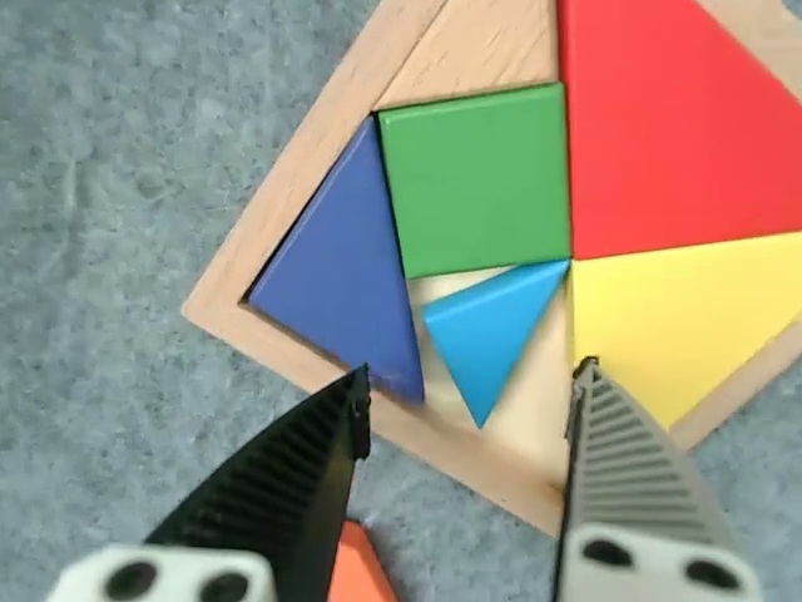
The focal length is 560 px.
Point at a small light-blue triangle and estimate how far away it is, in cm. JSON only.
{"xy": [489, 320], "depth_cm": 12.8}
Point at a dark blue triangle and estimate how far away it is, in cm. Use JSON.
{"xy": [345, 277], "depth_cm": 12.4}
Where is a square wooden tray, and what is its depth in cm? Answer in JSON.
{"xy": [303, 176], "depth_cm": 11.4}
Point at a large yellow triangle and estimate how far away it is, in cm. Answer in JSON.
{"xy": [677, 320], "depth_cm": 12.5}
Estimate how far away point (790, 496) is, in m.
0.158
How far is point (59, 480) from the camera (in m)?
0.158
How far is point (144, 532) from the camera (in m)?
0.166
